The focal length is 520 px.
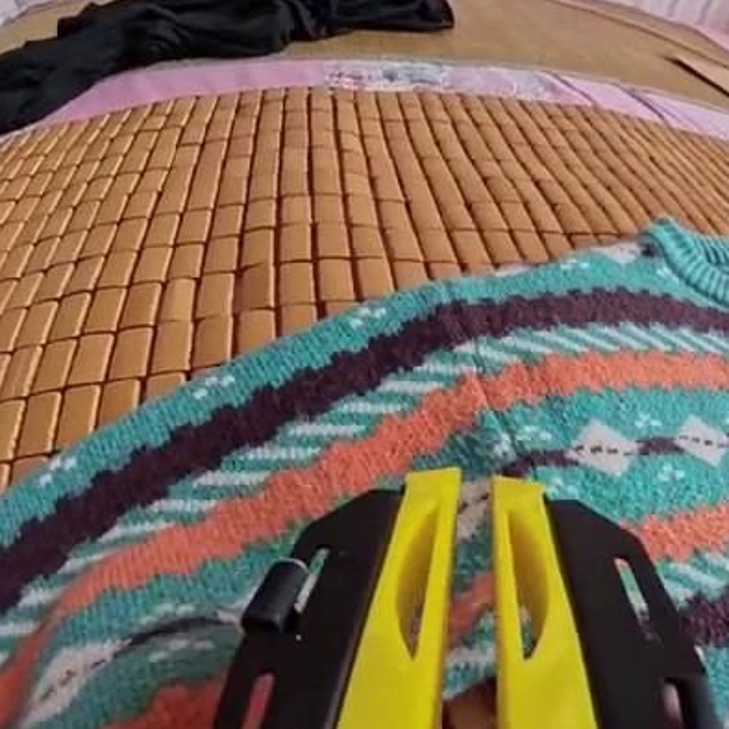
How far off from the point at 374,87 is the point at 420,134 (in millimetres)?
139

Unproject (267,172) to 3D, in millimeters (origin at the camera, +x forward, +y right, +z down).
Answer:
(422, -82, -156)

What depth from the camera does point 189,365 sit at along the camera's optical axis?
28.5 cm

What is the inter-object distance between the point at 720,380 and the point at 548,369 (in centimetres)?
12.0

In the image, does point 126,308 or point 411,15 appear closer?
point 126,308

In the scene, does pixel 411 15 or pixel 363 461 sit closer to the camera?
pixel 363 461

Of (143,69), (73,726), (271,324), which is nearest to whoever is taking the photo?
(73,726)

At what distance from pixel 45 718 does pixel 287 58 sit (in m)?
0.726

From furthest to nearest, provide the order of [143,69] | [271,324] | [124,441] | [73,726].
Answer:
[143,69]
[271,324]
[124,441]
[73,726]

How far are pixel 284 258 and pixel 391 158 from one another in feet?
0.568

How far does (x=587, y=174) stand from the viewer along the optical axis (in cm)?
45.4

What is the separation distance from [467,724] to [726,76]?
130.8 centimetres

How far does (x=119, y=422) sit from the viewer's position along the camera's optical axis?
23.3 cm

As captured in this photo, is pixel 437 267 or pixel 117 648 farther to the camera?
pixel 437 267

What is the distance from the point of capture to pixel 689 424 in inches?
9.47

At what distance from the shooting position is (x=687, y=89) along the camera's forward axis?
2.486 feet

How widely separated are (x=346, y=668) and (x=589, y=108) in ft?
2.268

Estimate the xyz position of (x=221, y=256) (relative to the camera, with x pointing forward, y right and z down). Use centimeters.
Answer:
(34.7, -9.6, -7.3)

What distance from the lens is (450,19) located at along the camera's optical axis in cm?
79.3

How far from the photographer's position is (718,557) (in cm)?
18.5

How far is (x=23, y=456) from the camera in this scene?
0.247 meters

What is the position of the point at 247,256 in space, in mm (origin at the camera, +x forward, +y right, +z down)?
(344, -77, -71)

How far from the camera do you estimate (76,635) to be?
0.556 feet
